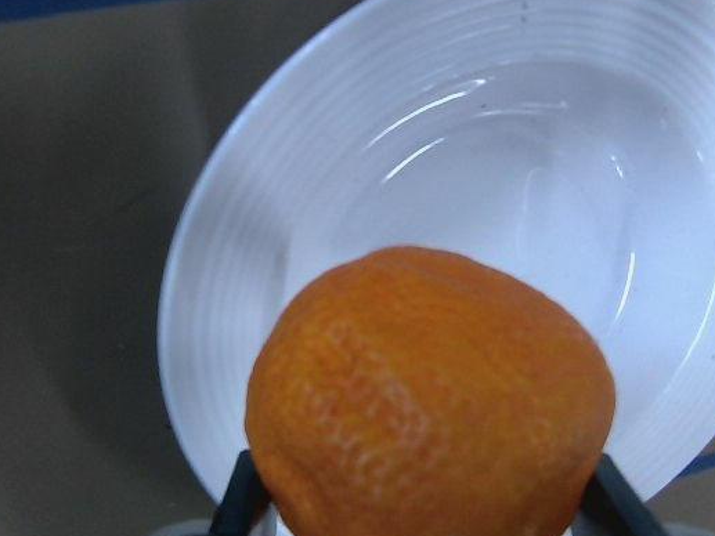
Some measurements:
the point at <256, 430> camera range: 0.14 m
range the point at <260, 29> to the point at <256, 430>: 0.12 m
the point at <484, 122> to the point at <317, 386> dist: 0.11 m
the point at <484, 122> camera depth: 0.20 m
the point at <430, 3> z-depth: 0.16 m
the point at <317, 386> camera range: 0.13 m
